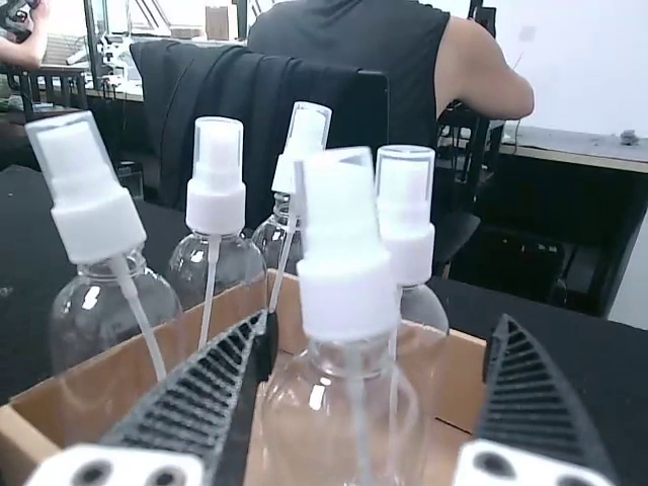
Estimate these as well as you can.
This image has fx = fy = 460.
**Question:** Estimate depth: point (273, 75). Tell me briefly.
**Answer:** Approximately 0.54 metres.

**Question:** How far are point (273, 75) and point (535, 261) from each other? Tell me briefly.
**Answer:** That's roughly 1.39 metres.

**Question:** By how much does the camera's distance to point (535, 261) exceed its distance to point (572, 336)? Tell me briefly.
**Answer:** 1.35 metres farther.

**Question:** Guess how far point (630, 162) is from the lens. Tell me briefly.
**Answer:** 1.28 metres from the camera.

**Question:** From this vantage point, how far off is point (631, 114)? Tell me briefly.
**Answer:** Close to 1.50 metres.

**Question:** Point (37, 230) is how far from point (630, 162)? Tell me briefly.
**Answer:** About 1.44 metres, straight-line.

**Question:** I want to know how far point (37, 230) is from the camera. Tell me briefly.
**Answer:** Maybe 0.39 metres.

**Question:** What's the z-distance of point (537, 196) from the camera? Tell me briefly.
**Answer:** 1.57 metres, roughly.

